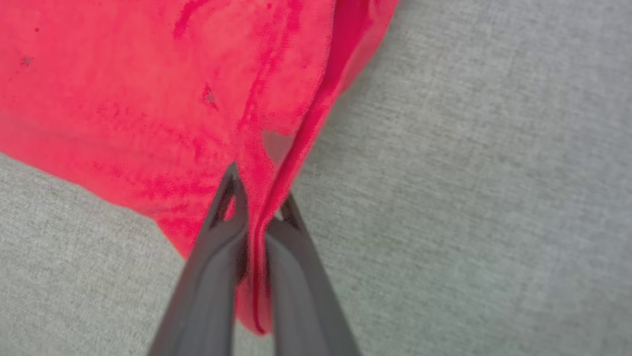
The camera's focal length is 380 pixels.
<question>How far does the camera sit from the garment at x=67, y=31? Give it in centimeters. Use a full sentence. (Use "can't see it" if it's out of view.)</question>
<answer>The garment at x=67, y=31 lies at roughly 13.2 cm from the camera.</answer>
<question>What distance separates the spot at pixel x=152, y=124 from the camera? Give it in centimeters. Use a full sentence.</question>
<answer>The camera is separated from the spot at pixel x=152, y=124 by 13.3 cm.</answer>
